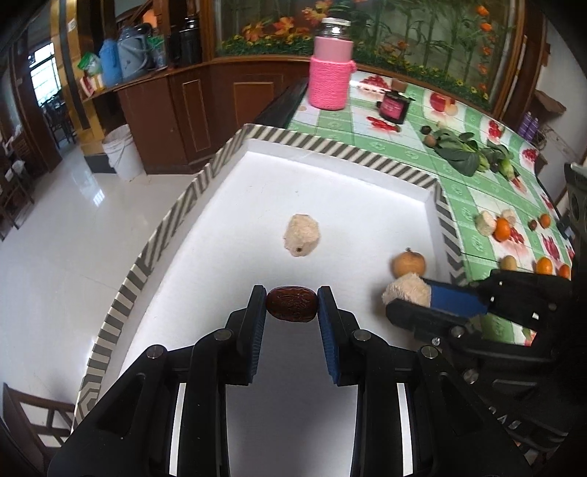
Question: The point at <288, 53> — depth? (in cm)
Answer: The camera is 89cm from the point at <288, 53>.

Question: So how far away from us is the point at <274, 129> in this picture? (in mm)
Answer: Roughly 220mm.

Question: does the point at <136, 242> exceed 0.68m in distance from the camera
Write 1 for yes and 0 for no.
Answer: 1

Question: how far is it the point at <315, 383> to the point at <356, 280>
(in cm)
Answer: Estimated: 8cm.

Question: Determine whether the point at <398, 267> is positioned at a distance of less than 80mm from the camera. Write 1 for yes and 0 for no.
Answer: 0

